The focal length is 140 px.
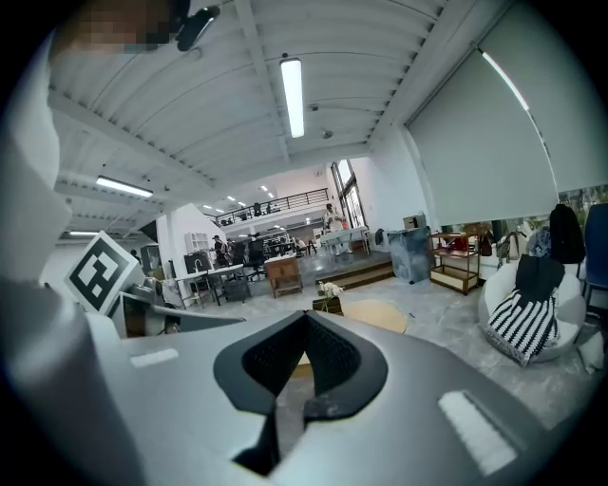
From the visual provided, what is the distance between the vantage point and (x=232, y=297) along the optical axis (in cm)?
293.0

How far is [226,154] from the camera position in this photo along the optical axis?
2.159m

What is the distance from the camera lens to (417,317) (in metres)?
1.093

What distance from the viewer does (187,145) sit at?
1577 mm

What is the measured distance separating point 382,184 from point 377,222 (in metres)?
0.991

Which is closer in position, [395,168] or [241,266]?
[395,168]

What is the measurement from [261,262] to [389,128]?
13.134 ft

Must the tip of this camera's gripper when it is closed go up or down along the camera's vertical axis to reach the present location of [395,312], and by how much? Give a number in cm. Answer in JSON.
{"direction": "down", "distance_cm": 38.6}

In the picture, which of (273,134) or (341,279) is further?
(341,279)

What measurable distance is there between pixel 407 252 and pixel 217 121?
10.571ft

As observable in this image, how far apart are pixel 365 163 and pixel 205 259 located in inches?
191.99

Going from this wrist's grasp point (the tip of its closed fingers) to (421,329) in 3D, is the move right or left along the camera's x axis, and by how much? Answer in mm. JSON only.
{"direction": "right", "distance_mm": 1006}

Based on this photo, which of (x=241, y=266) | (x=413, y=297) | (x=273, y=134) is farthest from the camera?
(x=241, y=266)

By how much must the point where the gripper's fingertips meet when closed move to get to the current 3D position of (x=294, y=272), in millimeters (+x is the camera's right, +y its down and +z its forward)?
(-235, 569, 2557)

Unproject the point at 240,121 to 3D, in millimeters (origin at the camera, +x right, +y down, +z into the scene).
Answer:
(-921, -1669, 1543)

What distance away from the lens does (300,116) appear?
55.88 inches

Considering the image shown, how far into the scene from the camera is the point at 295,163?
110.40 inches

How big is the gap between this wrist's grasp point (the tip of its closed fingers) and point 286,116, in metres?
2.434

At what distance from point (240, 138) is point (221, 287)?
3070mm

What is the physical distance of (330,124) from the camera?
2063mm

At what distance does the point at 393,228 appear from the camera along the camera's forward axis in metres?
2.753

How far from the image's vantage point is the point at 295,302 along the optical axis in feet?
7.514

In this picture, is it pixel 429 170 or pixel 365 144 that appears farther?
pixel 365 144

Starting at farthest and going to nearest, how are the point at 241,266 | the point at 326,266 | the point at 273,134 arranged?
the point at 326,266, the point at 241,266, the point at 273,134

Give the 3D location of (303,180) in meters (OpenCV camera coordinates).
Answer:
(-0.105, -1.926, 4.417)

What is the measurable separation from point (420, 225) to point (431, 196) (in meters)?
0.498

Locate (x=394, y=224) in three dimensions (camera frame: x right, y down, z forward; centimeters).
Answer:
(183.5, -32.9, 269.9)
